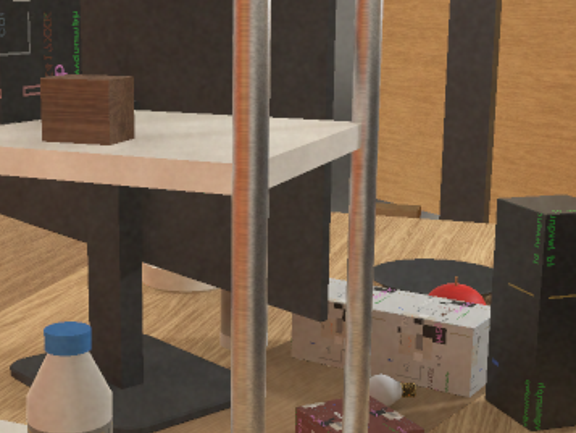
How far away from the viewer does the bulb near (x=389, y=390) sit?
94.7 cm.
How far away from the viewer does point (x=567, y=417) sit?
92.8 cm.
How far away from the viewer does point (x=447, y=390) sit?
100.1 cm.
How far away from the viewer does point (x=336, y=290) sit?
109.4 cm.
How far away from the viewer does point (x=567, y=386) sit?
92.2 cm.
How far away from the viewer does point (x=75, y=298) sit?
128.7 cm.
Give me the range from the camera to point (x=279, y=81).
78.7 cm.
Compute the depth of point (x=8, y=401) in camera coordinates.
95.1 cm.
